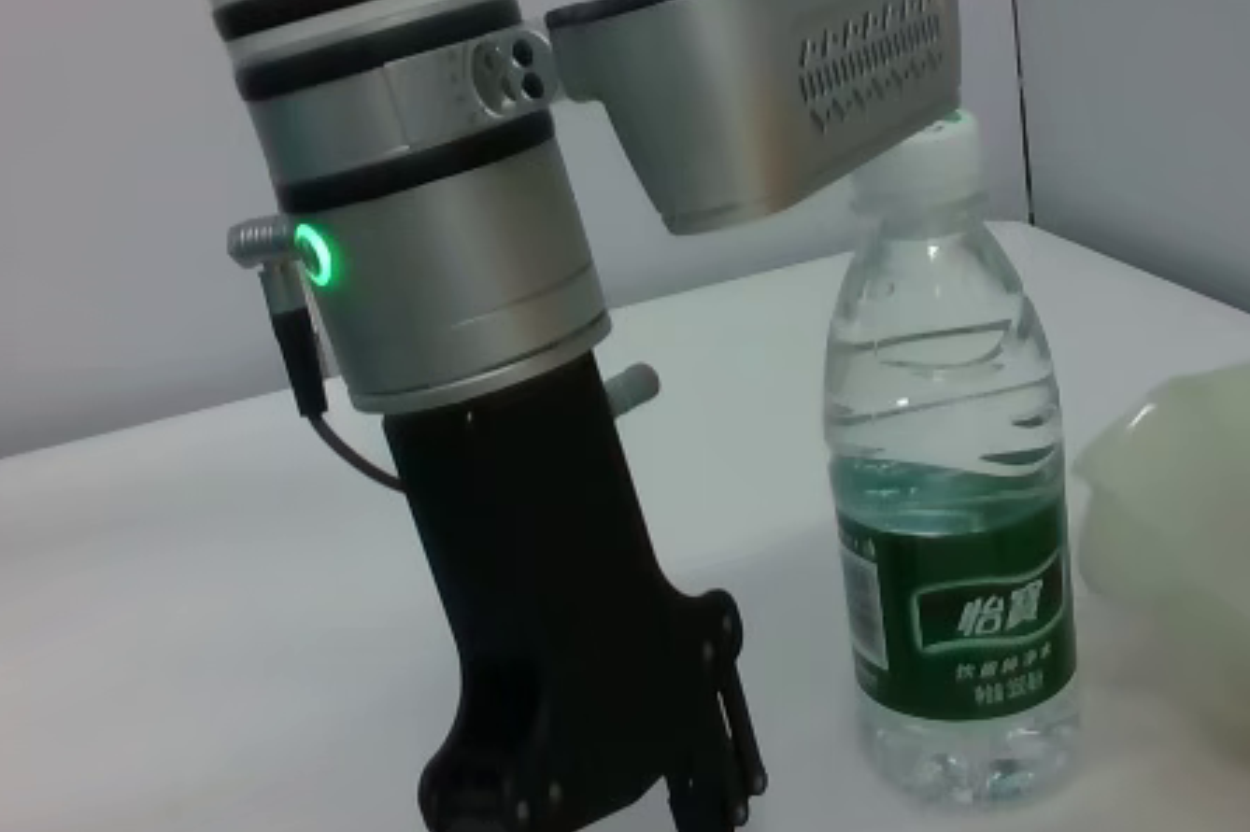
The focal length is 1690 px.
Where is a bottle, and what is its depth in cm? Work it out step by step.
Pixel: (940, 376)
Endpoints: (830, 475), (1061, 449)
Apparent span = √((1061 - 830)² + (475 - 449)²) = 232 px
Physical span ≈ 5.8 cm
Depth = focal length · physical span / apparent span = 1690 · 5.8 / 232 = 42.2 cm
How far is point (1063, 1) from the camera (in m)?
0.881
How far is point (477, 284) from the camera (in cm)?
32.6
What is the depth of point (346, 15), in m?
0.311
